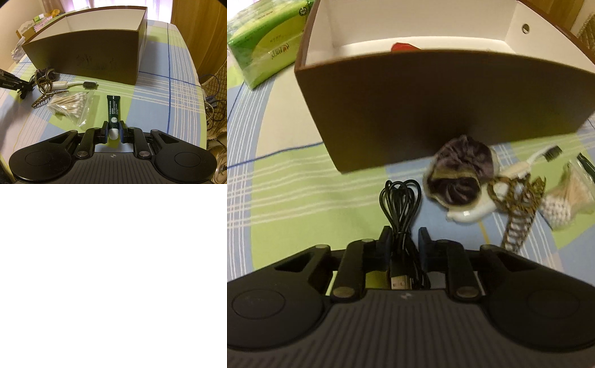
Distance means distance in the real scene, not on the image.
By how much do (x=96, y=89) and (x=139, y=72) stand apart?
10.5cm

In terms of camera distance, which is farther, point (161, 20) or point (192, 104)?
point (161, 20)

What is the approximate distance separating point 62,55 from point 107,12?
247 millimetres

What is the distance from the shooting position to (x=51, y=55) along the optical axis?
21.3 cm

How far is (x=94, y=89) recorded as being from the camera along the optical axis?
0.223 m

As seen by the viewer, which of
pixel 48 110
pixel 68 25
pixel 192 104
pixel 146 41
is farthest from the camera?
pixel 68 25

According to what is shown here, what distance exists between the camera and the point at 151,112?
0.182 meters

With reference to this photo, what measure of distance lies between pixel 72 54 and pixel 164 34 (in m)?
0.373

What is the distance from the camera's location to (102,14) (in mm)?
298

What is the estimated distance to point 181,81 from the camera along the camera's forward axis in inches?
8.34

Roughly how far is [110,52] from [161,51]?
0.203m

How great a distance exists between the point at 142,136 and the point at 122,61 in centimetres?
13.2

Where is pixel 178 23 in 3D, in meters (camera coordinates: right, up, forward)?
(0.375, 0.424, 0.405)

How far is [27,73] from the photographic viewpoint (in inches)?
12.09

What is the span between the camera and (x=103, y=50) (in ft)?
0.539

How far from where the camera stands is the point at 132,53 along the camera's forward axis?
15.3 cm

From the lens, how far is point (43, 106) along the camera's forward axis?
0.702 feet

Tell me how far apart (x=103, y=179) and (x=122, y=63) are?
17.0cm

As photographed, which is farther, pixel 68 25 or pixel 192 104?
pixel 68 25

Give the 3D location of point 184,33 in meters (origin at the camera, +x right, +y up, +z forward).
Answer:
(0.431, 0.385, 0.437)

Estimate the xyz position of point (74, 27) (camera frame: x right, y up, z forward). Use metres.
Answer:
(-0.174, 0.315, 0.379)

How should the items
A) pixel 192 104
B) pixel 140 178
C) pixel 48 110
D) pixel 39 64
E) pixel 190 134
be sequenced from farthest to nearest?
pixel 39 64 → pixel 48 110 → pixel 192 104 → pixel 190 134 → pixel 140 178
